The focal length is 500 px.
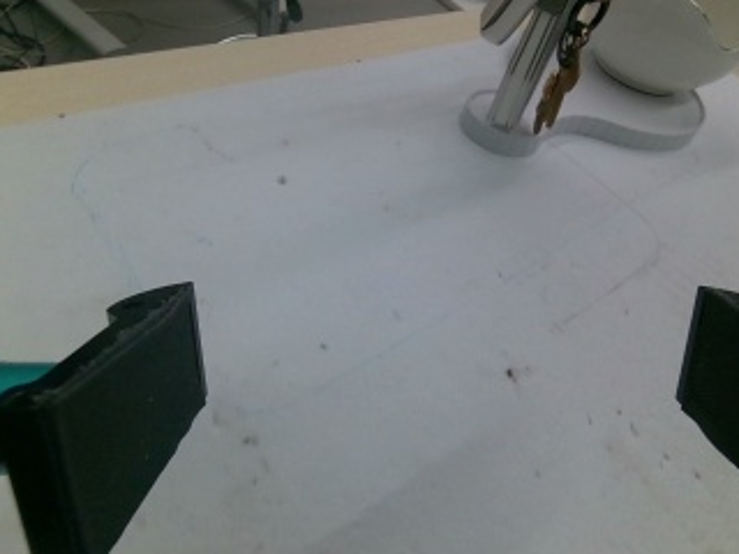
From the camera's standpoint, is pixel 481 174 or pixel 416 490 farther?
pixel 481 174

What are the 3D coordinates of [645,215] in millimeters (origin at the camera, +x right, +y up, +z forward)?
(181, 40, 320)

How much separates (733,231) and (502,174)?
0.17 meters

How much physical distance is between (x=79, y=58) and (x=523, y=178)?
143.1 cm

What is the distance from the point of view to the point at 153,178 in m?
0.26

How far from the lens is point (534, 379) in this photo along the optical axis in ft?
0.73

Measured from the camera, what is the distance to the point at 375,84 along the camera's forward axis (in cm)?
35.8

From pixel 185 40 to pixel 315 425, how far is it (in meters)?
1.60

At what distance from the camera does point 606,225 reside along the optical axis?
0.30m

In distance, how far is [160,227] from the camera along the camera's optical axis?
0.788 feet

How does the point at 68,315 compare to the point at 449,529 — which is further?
the point at 68,315

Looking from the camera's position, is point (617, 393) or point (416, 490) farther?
point (617, 393)

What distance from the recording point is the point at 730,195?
1.175 feet

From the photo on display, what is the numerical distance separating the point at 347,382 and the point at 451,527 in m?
0.07

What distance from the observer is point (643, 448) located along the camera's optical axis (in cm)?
21.1

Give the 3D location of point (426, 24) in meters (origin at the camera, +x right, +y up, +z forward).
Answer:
(0.055, 0.244, 0.481)

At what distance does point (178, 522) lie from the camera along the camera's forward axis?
16.4 cm
